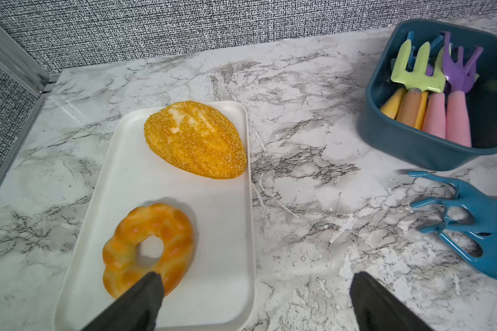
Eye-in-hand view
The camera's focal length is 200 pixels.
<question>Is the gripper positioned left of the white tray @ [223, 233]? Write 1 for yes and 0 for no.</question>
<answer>0</answer>
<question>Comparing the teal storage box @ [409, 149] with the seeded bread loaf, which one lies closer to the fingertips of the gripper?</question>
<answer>the seeded bread loaf</answer>
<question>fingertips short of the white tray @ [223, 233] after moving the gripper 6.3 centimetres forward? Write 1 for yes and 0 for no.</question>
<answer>1</answer>
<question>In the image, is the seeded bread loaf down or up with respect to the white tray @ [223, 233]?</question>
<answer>up</answer>
